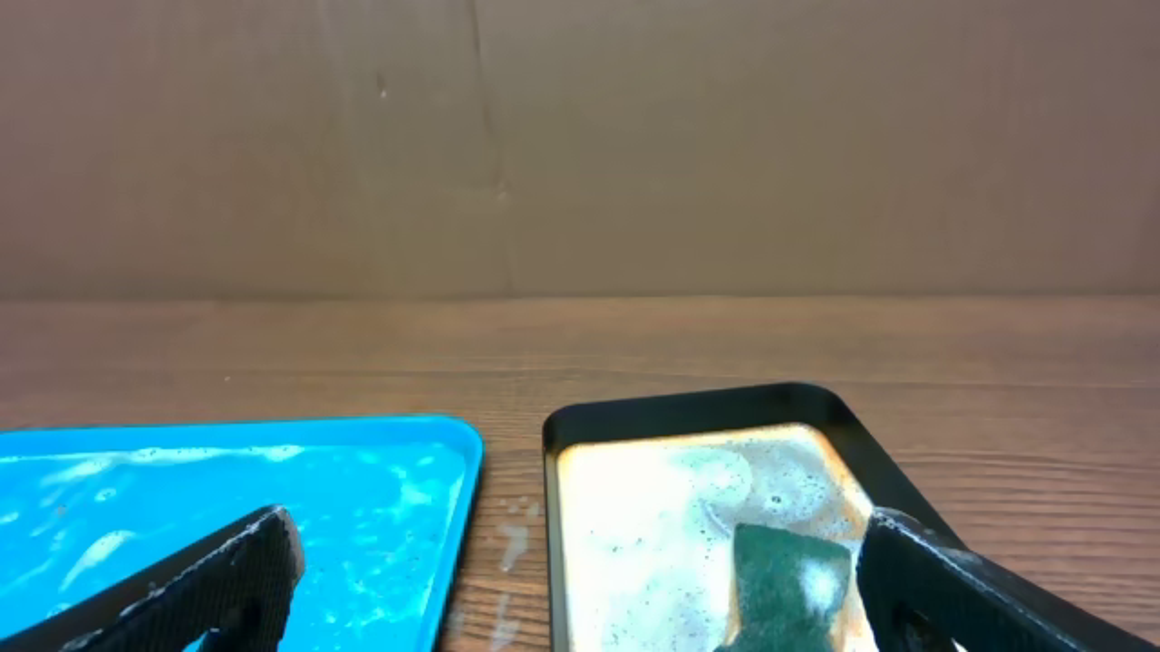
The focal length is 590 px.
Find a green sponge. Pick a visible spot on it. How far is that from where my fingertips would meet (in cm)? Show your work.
Where the fingertips would meet: at (573, 539), depth ≈ 9.5 cm
Green sponge: at (791, 567), depth ≈ 26.7 cm
Ahead = object depth − fingertip depth = 26.7 − 9.5 = 17.2 cm
Right of the fingertips ≈ 9.9 cm
Down from the fingertips ≈ 7.7 cm
Straight-line distance = √(ahead² + right² + down²) = √(17.2² + 9.9² + 7.7²) = 21.3 cm
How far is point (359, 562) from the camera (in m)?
0.326
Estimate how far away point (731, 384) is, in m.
0.470
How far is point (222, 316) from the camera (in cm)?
68.0
